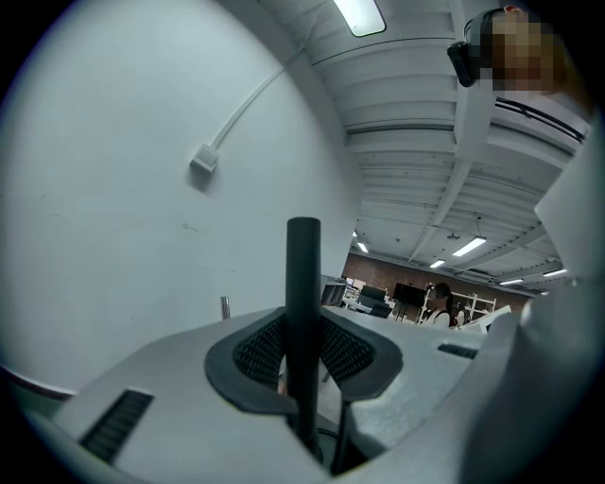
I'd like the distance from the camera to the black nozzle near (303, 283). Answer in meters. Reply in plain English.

The camera sees the black nozzle near (303, 283) at a depth of 0.095m.

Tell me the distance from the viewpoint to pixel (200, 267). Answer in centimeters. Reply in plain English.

Along the camera's viewing axis, pixel (200, 267) is 53.8cm out.

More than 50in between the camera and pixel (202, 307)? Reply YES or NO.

NO

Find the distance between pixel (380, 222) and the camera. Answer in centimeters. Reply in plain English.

The depth of pixel (380, 222) is 347.6cm.

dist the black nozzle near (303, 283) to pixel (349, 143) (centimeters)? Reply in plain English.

The vector from the black nozzle near (303, 283) to pixel (349, 143) has a length of 183.8cm.

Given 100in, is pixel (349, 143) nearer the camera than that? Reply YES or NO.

YES

